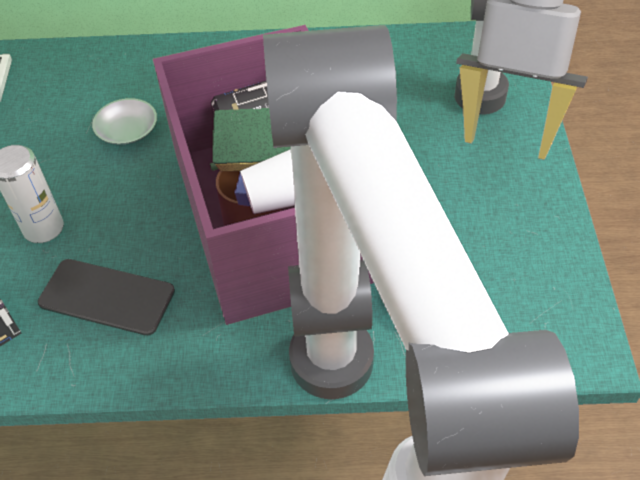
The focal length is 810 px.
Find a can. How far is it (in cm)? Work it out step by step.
Pixel: (28, 195)
Endpoints: (7, 203), (47, 185)
Size in pixels = sqrt((47 - 7)^2 + (203 - 185)^2) = 44 px
True size ≈ 5.2 cm
Depth = focal length * true size / size in pixels = 810 * 5.2 / 44 = 95.7 cm
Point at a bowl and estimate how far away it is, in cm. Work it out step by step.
Pixel: (124, 121)
Endpoints: (93, 125), (156, 117)
Size in pixels = sqrt((156 - 93)^2 + (125 - 117)^2) = 64 px
True size ≈ 9.0 cm
Depth = focal length * true size / size in pixels = 810 * 9.0 / 64 = 113.9 cm
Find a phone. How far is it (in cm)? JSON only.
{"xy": [107, 296], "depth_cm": 99.5}
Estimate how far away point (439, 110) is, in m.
1.189
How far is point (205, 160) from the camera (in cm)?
113.7
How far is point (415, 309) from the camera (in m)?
0.452
